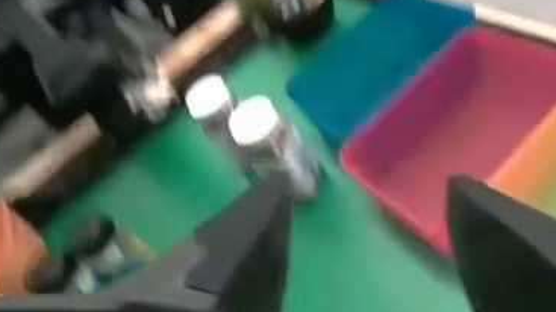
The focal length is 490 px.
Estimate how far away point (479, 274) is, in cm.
8.8
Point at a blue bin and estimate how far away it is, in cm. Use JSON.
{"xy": [359, 68], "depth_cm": 56.7}
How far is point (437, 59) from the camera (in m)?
0.459
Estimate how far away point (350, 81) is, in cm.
56.7
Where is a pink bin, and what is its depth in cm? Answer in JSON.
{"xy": [455, 121], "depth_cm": 48.7}
